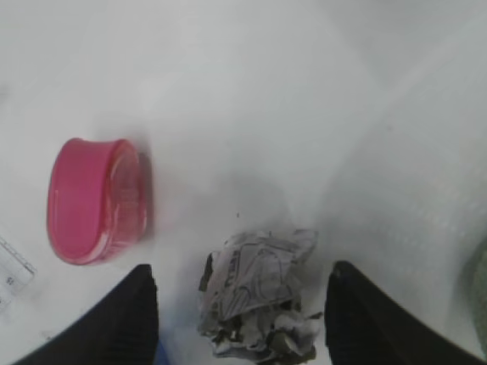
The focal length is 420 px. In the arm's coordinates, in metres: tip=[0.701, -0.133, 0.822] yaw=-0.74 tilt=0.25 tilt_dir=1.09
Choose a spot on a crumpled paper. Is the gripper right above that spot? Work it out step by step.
Crumpled paper: pixel (259, 297)
Spot straight below the gripper: (240, 267)
Error right in the picture ≈ 0.005 m
Error up in the picture ≈ -0.006 m
Picture right, in the arm's axes = (cos(yaw), sin(yaw)) = (cos(-0.74), sin(-0.74)) = (0.738, -0.674)
Picture up, in the arm's axes = (-sin(yaw), cos(yaw)) = (0.674, 0.738)
Move = error right × picture right + error up × picture up = 0.005 × (0.738, -0.674) + (-0.006) × (0.674, 0.738) = (0.000, -0.008) m
Goal = tip + move = (0.701, -0.133) + (0.000, -0.008) = (0.701, -0.141) m
Length of the move = √(0.000² + (-0.008)²) = 0.008 m
Lined up (within 0.02 m)? 0.008 < 0.02, so yes
